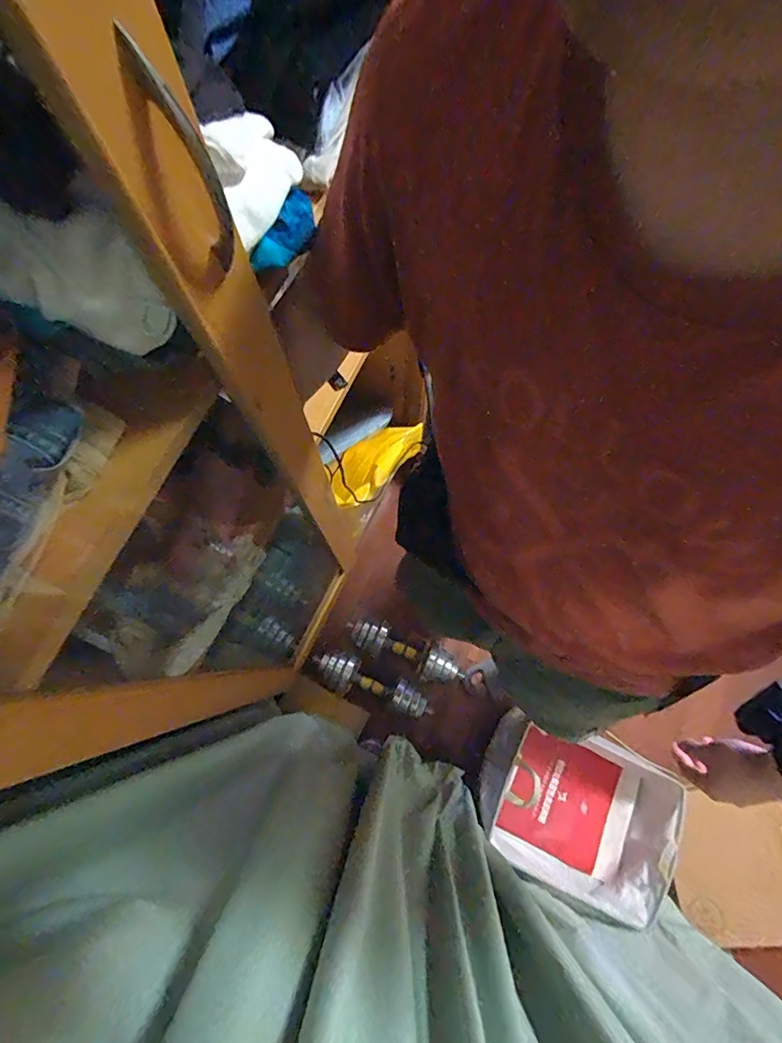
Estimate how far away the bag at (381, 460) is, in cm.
106.0
